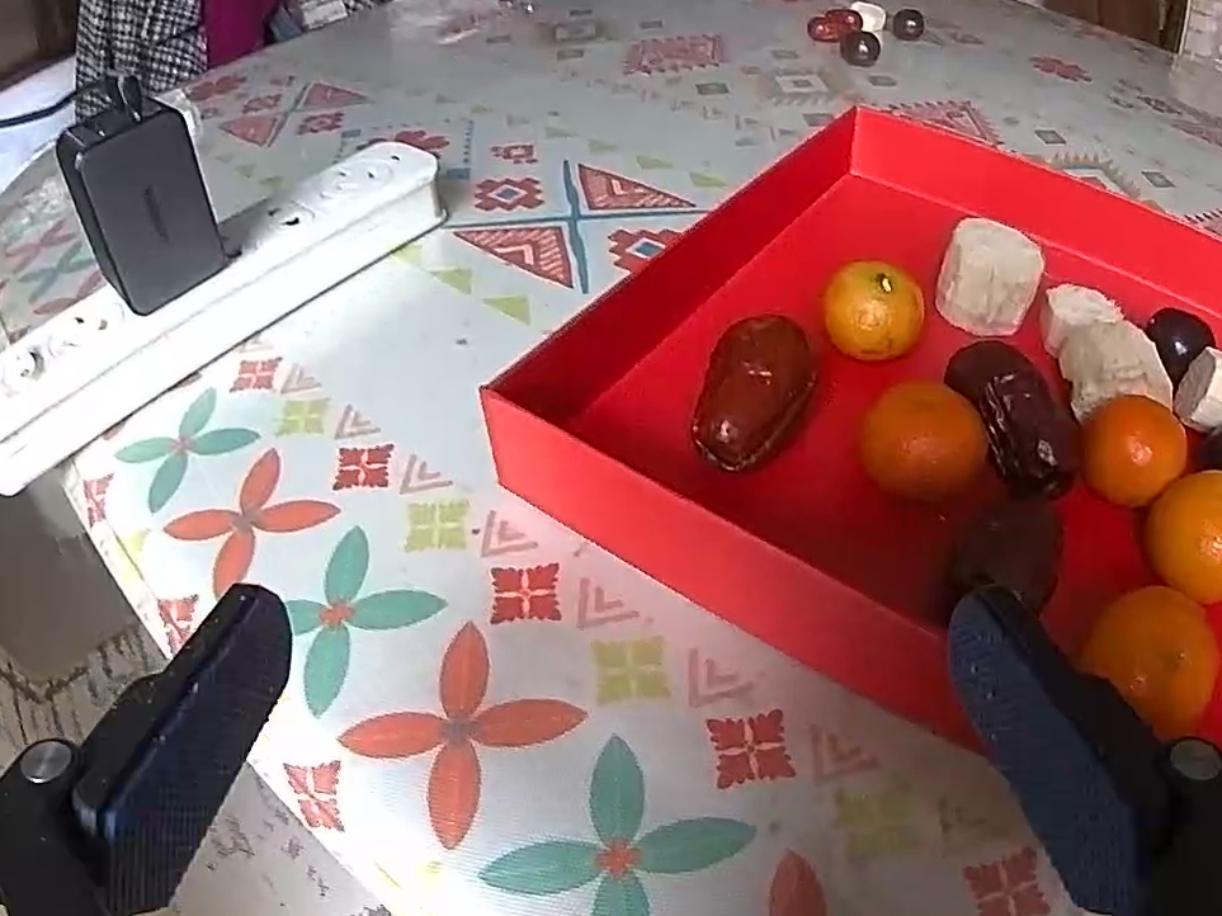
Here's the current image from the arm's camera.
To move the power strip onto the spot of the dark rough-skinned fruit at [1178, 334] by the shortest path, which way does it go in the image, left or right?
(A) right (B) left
(A) right
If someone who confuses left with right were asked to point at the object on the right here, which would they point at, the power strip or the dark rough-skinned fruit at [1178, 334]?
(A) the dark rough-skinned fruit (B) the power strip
(B) the power strip
